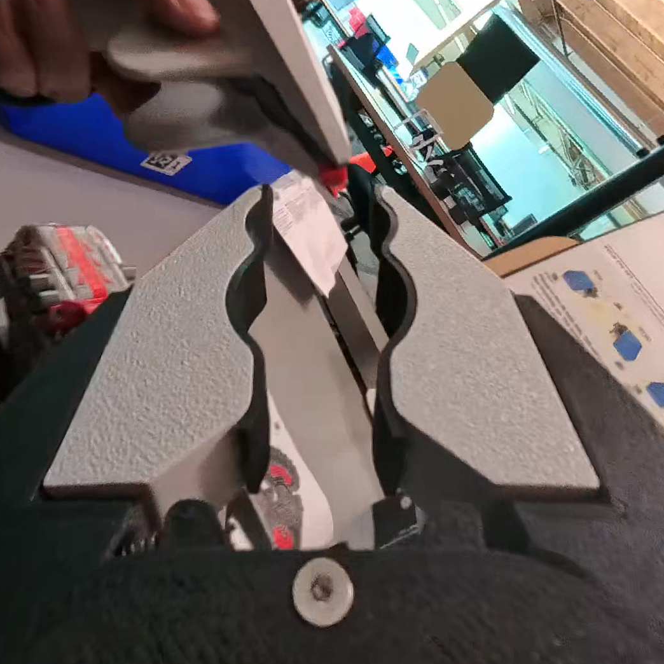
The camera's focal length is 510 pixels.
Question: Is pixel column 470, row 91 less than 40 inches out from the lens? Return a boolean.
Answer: False

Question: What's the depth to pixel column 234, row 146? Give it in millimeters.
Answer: 464

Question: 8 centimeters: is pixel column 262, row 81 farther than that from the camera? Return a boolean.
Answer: True

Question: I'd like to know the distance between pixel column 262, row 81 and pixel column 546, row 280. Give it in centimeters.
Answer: 47.9

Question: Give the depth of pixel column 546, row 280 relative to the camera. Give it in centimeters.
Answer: 56.4

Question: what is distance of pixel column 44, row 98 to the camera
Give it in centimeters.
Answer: 17.8

